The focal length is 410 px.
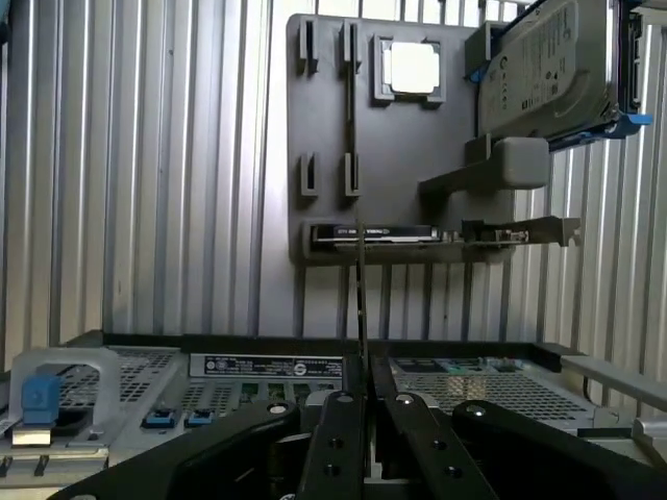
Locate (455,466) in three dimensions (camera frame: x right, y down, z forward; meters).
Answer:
(0.023, 0.040, 0.076)

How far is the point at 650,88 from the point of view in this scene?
0.421 meters

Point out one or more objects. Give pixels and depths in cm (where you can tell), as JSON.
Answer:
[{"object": "holder", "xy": [324, 125], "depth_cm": 35.6}, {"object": "ram", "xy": [362, 302]}]

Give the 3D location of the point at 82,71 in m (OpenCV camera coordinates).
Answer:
(-0.202, -0.149, 0.328)

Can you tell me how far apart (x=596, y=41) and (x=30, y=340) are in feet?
1.497

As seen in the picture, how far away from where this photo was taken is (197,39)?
0.343 meters

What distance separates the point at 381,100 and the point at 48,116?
274 millimetres

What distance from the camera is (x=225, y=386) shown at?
320 mm

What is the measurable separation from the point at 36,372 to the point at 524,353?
0.376 meters

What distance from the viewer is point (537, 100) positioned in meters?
0.293

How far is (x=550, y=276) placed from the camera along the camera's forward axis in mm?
408

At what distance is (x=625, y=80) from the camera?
23.3 cm

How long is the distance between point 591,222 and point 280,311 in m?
0.325

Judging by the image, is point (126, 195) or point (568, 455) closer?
point (568, 455)

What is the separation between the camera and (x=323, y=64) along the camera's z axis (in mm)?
355

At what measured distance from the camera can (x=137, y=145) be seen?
1.104 feet

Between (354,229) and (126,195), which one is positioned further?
(126,195)

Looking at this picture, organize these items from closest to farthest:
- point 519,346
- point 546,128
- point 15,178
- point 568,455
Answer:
point 568,455
point 546,128
point 15,178
point 519,346
